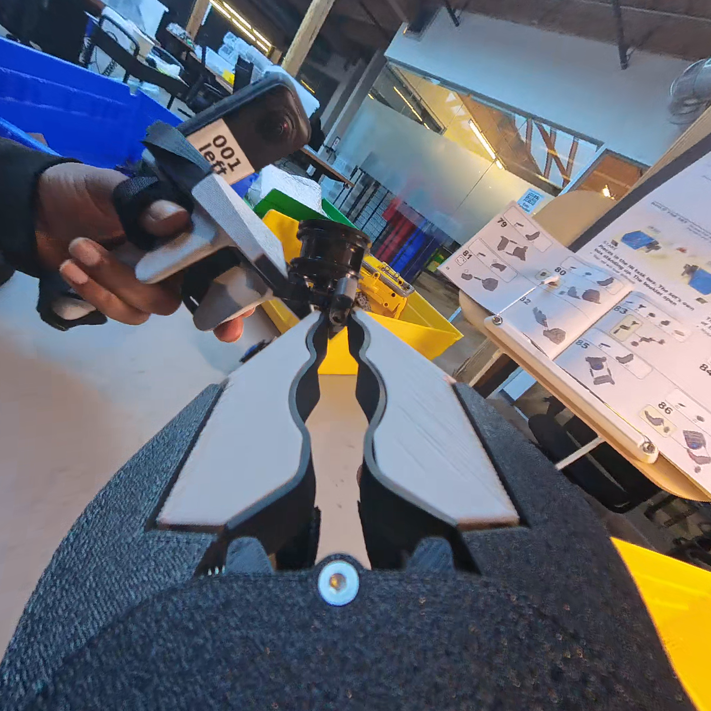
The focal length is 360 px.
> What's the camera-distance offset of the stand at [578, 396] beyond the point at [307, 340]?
About 0.9 ft
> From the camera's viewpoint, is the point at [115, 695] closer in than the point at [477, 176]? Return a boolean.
True
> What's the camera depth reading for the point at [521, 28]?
About 13.5 ft
